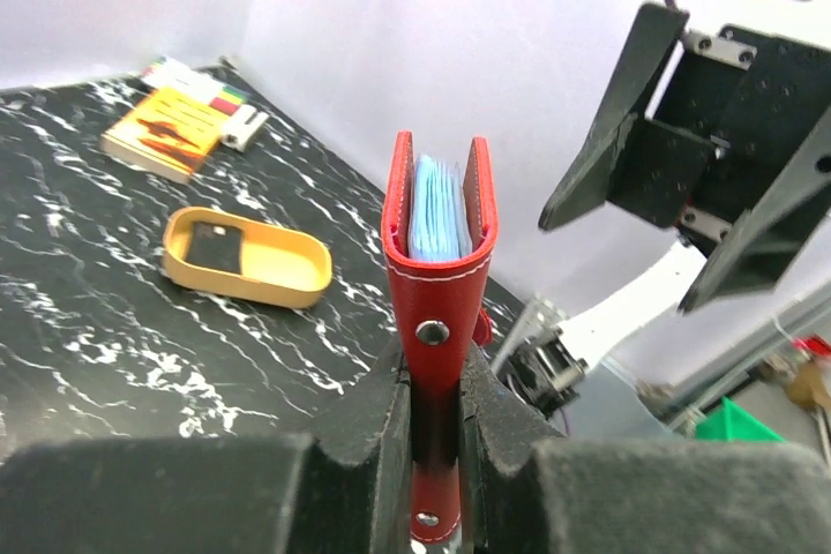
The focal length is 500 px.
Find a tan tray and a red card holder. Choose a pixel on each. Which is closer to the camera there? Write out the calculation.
Tan tray: pixel (287, 268), depth ≈ 65.2 cm
Red card holder: pixel (436, 289), depth ≈ 9.7 cm
Compare the depths: 9.7 < 65.2
Closer: red card holder
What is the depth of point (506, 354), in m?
0.761
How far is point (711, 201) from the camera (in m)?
0.263
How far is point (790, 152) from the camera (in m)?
0.227
